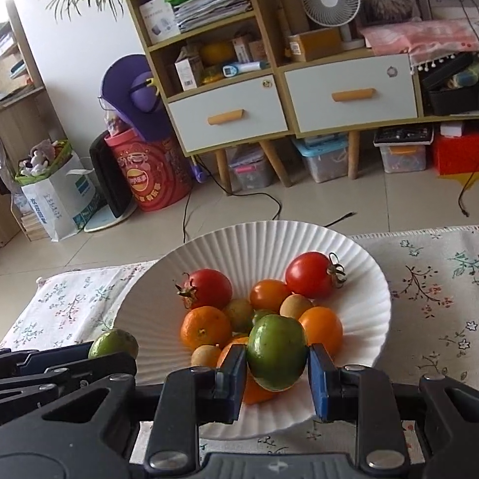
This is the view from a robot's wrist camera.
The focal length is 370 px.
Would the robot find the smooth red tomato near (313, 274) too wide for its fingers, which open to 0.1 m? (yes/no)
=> no
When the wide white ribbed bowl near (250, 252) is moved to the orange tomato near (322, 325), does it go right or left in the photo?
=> right
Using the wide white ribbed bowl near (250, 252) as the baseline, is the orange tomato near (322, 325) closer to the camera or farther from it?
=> closer
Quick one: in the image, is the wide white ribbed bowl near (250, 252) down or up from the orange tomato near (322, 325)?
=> up
